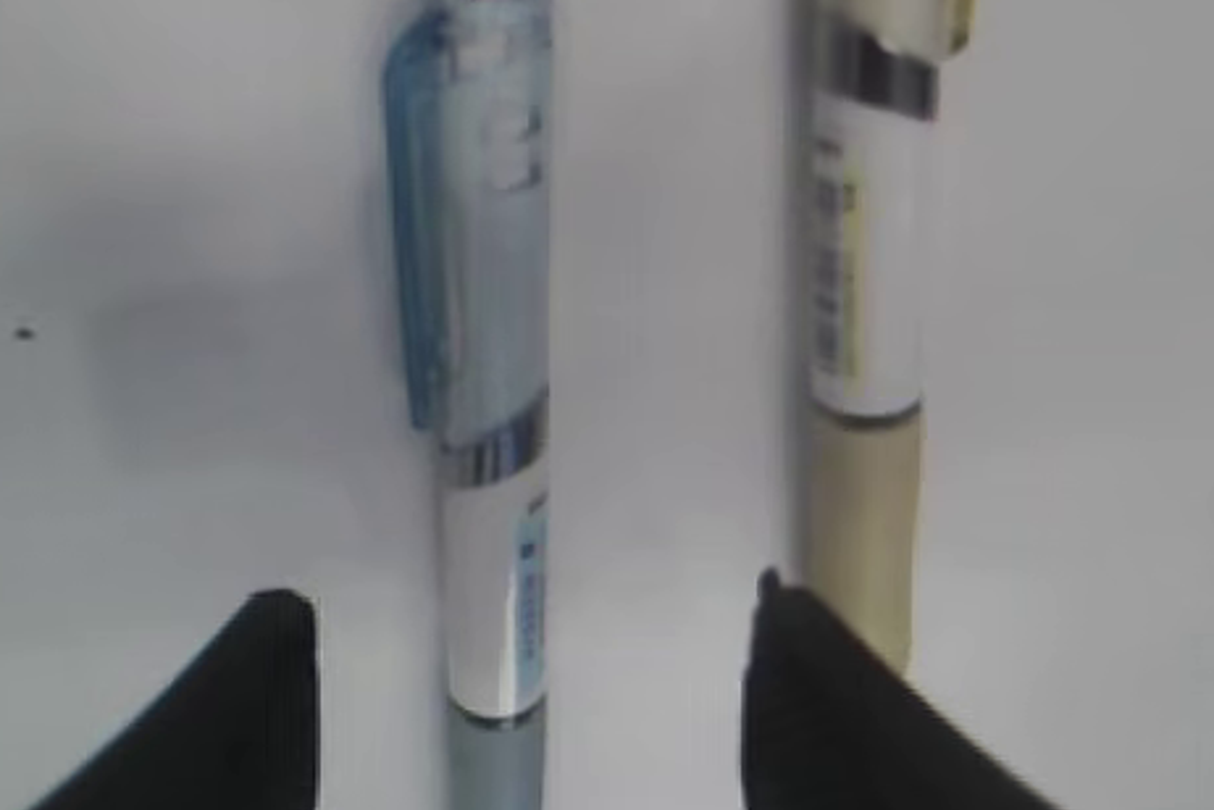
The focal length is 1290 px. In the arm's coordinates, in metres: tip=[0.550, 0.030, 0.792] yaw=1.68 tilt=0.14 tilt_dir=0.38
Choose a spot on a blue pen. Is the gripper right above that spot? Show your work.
Blue pen: pixel (495, 548)
Where the gripper would land: (522, 541)
Offset right in the picture ≈ -0.003 m
Offset up in the picture ≈ -0.001 m
Picture right, in the arm's axes = (cos(yaw), sin(yaw)) = (cos(1.68), sin(1.68)) = (-0.109, 0.994)
Picture up, in the arm's axes = (-sin(yaw), cos(yaw)) = (-0.994, -0.109)
Move = offset right × picture right + offset up × picture up = -0.003 × (-0.109, 0.994) + (-0.001) × (-0.994, -0.109) = (0.001, -0.003) m
Goal = tip + move = (0.550, 0.030) + (0.001, -0.003) = (0.551, 0.027) m
Length of the move = √(0.001² + (-0.003)²) = 0.003 m
Lined up (within 0.02 m)? 0.003 < 0.02, so yes
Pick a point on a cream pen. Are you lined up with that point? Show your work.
Cream pen: pixel (863, 282)
Where the gripper would land: (522, 541)
Offset right in the picture ≈ 0.033 m
Offset up in the picture ≈ 0.031 m
Picture right, in the arm's axes = (cos(yaw), sin(yaw)) = (cos(1.68), sin(1.68)) = (-0.109, 0.994)
Picture up, in the arm's axes = (-sin(yaw), cos(yaw)) = (-0.994, -0.109)
Move = offset right × picture right + offset up × picture up = 0.033 × (-0.109, 0.994) + 0.031 × (-0.994, -0.109) = (-0.034, 0.029) m
Goal = tip + move = (0.550, 0.030) + (-0.034, 0.029) = (0.516, 0.059) m
Length of the move = √((-0.034)² + 0.029²) = 0.045 m
Lined up (within 0.02 m)? 0.045 ≥ 0.02, so no
